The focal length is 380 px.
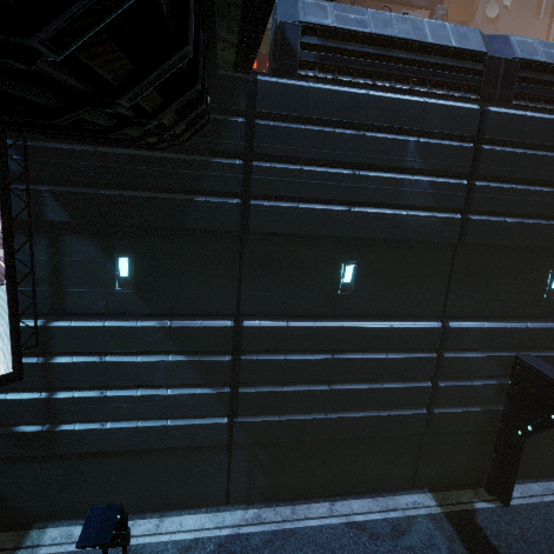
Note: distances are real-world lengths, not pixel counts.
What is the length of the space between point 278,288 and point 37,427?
6953 millimetres

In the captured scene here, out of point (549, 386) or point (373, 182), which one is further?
point (549, 386)

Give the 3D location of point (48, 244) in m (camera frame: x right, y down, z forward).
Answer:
(-5.25, -0.79, 8.90)

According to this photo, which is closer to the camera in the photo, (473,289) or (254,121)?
(254,121)

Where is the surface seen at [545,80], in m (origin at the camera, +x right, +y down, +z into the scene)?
(7.42, -5.43, 9.74)

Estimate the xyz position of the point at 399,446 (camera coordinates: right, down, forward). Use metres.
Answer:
(3.89, 5.30, 12.09)

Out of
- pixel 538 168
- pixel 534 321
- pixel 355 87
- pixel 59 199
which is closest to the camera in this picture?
pixel 59 199

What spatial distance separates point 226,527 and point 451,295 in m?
9.15

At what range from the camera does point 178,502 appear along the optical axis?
11437mm

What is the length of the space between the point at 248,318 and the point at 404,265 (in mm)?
4529

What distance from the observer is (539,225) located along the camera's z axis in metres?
10.4

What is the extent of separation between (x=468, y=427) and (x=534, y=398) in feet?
7.32

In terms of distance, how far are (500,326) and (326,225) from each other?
6361 mm

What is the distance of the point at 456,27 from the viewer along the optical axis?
31.1 feet

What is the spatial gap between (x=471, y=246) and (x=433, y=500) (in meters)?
8.23

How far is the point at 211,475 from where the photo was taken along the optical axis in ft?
37.2

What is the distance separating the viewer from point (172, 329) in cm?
970

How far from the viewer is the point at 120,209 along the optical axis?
343 inches

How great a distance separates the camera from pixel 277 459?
11525 mm

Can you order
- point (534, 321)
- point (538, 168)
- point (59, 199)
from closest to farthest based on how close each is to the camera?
point (59, 199) → point (538, 168) → point (534, 321)

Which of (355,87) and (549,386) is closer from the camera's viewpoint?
(355,87)

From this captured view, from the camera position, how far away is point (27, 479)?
10.5 metres

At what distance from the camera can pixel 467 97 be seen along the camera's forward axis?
951cm
